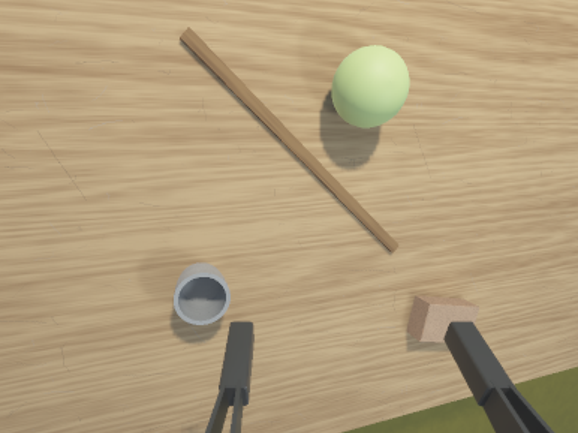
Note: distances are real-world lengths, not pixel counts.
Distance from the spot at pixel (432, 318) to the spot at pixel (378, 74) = 27.1 centimetres
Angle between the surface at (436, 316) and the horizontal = 1°
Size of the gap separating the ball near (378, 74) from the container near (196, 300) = 18.0 centimetres
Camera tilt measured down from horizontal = 70°
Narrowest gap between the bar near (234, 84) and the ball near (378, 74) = 4.2 centimetres
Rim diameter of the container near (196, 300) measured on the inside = 4.1 centimetres
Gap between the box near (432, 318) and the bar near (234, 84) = 6.9 centimetres
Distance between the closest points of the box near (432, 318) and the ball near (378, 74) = 20.9 centimetres
